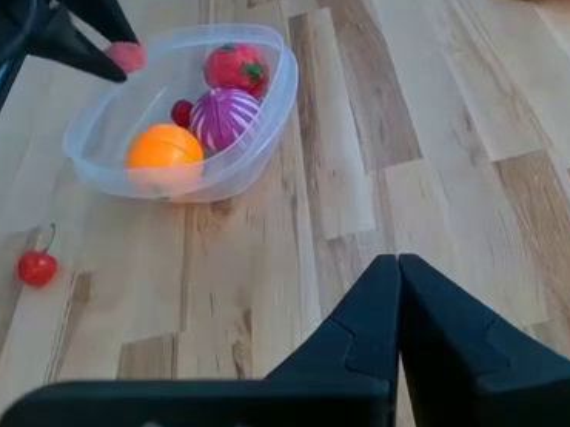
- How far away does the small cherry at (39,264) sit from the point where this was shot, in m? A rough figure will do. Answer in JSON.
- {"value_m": 0.36}
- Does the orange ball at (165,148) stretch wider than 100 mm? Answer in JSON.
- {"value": false}
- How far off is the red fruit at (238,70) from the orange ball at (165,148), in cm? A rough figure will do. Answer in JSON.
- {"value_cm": 9}
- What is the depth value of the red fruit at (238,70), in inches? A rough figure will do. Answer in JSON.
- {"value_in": 16}
